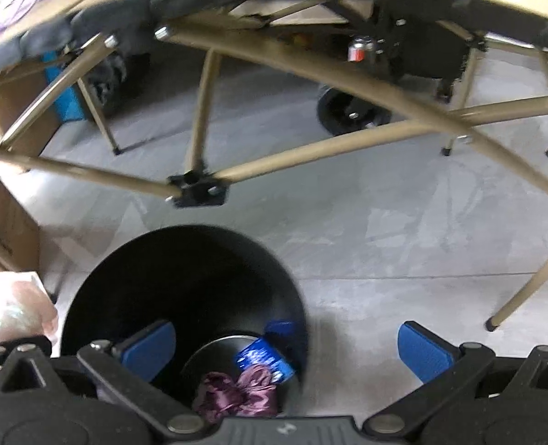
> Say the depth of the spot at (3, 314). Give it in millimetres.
149 millimetres
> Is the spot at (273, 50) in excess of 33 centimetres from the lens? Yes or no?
No
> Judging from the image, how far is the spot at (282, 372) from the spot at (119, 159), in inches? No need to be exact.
26 inches
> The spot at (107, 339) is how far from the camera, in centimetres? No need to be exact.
31 centimetres
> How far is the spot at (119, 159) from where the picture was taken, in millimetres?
819 millimetres
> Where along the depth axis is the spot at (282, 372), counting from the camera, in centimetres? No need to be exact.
46 centimetres
